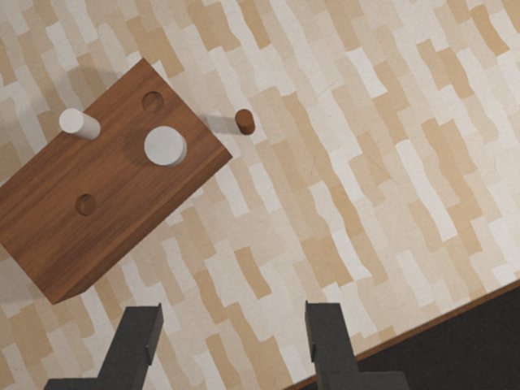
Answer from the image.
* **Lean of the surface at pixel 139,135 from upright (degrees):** 90 degrees
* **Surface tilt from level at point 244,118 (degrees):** 0 degrees
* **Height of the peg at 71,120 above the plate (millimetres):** 33 mm
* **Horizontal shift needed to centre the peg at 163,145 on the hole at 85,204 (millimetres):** 92 mm
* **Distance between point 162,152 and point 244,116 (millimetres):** 87 mm
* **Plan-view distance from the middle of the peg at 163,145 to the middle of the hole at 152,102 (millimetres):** 46 mm
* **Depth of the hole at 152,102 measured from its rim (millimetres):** 5 mm
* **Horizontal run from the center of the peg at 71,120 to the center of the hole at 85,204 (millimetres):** 71 mm
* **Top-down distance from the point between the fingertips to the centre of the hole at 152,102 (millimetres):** 170 mm
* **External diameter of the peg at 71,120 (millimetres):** 21 mm
